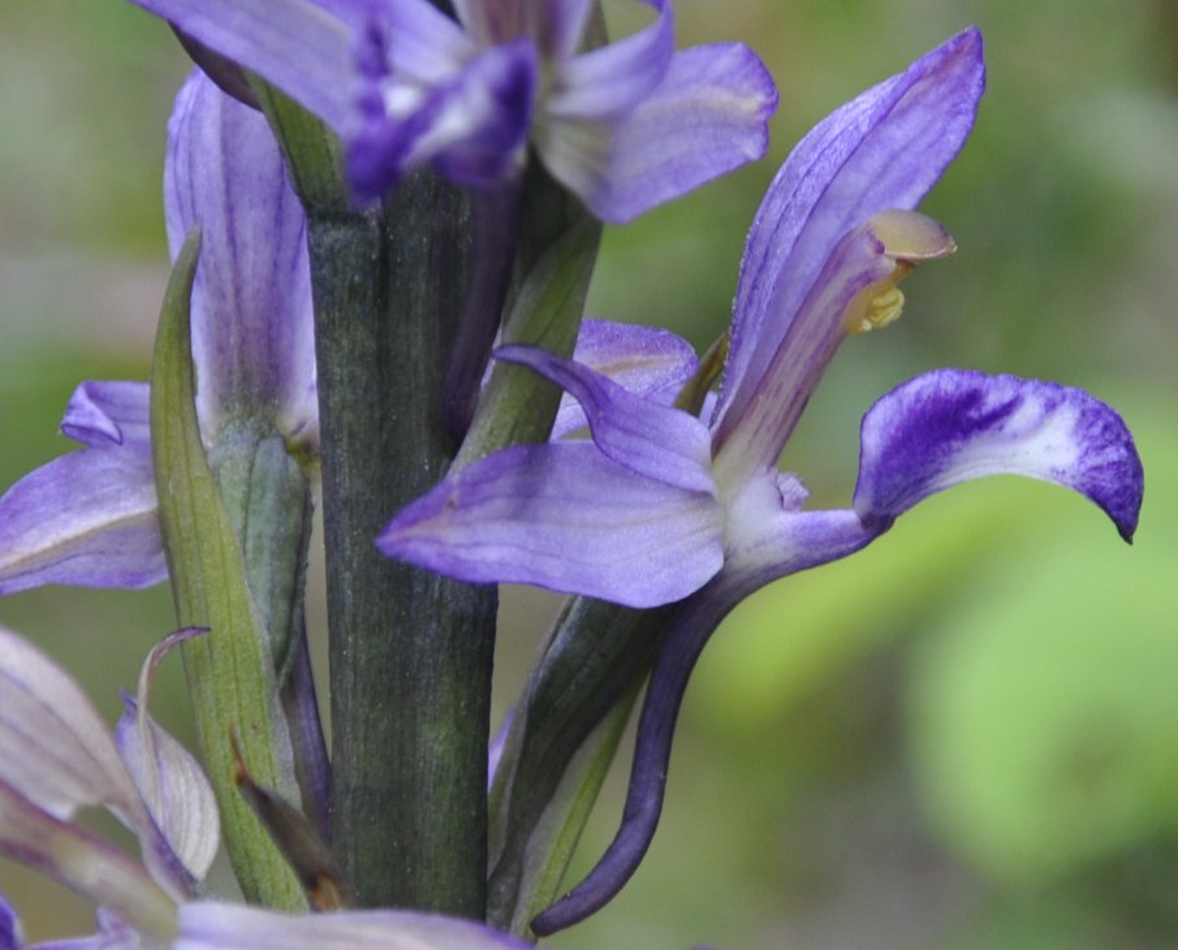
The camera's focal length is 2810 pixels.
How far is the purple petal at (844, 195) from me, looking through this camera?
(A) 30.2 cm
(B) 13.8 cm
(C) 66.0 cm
B
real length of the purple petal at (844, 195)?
2.3 cm.
